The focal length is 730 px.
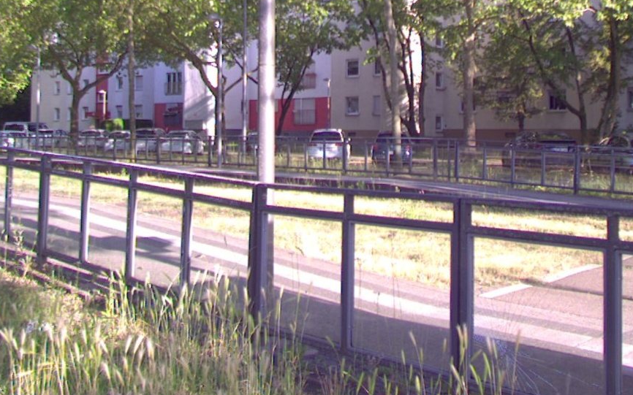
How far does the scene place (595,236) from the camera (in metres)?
9.29

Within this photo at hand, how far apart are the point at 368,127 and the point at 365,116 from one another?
35.1 inches

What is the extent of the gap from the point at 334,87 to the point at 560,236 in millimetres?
46594

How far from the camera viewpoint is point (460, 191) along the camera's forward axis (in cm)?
1417

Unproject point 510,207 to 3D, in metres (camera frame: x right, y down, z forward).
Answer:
(3.40, 0.15, 12.70)

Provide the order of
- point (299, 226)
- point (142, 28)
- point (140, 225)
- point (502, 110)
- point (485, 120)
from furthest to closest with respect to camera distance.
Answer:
point (485, 120), point (502, 110), point (142, 28), point (299, 226), point (140, 225)

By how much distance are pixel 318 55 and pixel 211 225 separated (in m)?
36.1

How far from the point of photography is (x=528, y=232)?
9.60 m

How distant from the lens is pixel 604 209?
12.3m

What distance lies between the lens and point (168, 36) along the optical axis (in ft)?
137

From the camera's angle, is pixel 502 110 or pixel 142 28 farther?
pixel 502 110

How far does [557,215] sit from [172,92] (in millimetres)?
58141

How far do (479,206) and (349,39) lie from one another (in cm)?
3430

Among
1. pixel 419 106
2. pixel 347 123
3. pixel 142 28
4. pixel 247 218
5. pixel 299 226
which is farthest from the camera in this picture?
pixel 347 123

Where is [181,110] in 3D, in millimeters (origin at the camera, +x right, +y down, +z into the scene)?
(-11185, -7136, 60712)

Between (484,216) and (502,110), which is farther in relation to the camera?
(502,110)

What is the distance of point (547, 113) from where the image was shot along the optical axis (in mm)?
44600

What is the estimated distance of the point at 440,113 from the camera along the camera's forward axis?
160ft

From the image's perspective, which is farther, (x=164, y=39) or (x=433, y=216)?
(x=164, y=39)

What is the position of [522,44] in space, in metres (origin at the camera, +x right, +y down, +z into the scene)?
(9.57, -6.93, 32.93)

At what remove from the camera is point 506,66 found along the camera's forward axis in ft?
121

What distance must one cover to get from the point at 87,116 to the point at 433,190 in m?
64.7

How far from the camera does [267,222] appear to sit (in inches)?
432
